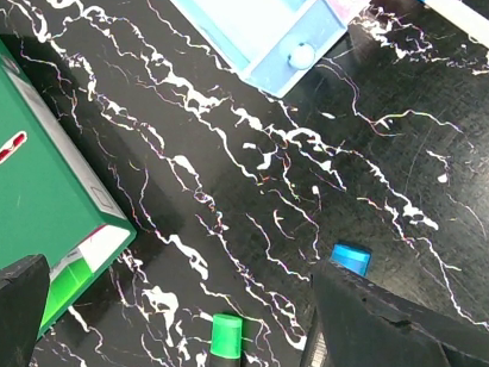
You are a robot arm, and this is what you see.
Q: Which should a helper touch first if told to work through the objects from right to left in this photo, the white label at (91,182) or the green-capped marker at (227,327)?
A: the green-capped marker
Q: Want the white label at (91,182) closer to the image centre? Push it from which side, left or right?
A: left
